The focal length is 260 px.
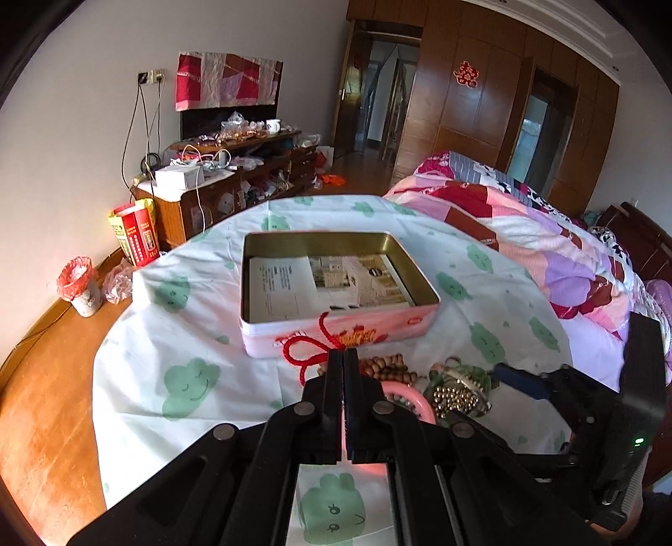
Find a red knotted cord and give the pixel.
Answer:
(308, 357)

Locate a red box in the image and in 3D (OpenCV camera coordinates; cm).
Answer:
(134, 234), at (-99.8, -26.6, 95.2)

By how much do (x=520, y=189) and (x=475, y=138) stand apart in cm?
136.3

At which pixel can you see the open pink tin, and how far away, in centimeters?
[336, 325], 22.0 centimeters

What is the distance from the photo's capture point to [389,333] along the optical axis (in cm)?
25.0

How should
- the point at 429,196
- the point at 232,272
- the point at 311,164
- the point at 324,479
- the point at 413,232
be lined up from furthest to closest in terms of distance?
1. the point at 311,164
2. the point at 429,196
3. the point at 413,232
4. the point at 232,272
5. the point at 324,479

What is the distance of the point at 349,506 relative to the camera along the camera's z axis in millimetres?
130

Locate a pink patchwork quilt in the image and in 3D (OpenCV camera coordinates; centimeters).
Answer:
(546, 251), at (62.1, -11.3, 58.4)

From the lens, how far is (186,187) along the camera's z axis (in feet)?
3.016

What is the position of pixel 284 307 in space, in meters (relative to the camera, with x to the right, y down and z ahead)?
(-0.059, 0.019, 0.276)

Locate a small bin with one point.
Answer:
(82, 289)

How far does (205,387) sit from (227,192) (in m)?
1.325

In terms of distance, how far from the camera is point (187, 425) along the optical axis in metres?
0.148

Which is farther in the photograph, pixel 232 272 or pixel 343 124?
pixel 343 124

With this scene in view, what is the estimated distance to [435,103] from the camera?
2232 millimetres

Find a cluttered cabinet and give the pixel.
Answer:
(235, 177)

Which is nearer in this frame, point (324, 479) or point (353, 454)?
point (353, 454)

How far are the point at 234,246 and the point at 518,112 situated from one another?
3.127 m

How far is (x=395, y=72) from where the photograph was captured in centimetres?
340.6

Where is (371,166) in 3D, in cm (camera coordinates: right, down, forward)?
(45.3, -169.5, 327.9)

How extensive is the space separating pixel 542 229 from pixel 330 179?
203.9 cm

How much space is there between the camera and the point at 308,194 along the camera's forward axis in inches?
80.39

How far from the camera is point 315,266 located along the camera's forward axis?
33.5 cm
